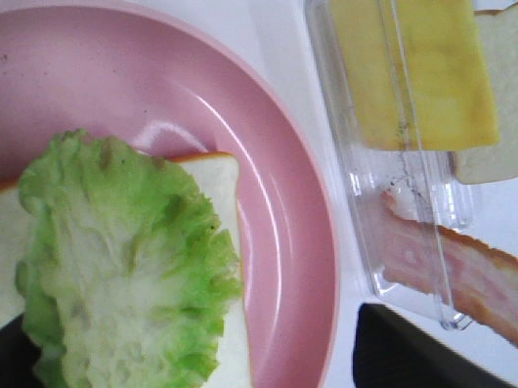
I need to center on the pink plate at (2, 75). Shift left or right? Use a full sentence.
The lateral correction needed for the pink plate at (2, 75) is to the left.
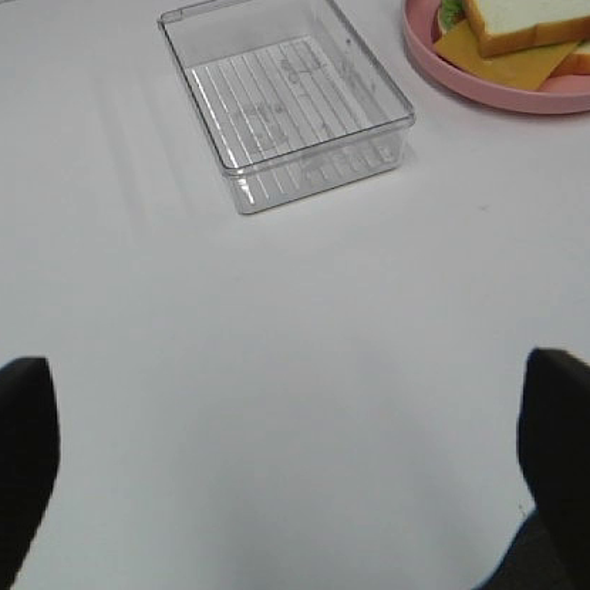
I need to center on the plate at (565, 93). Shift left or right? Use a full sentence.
The lateral correction needed for the plate at (565, 93) is to the right.
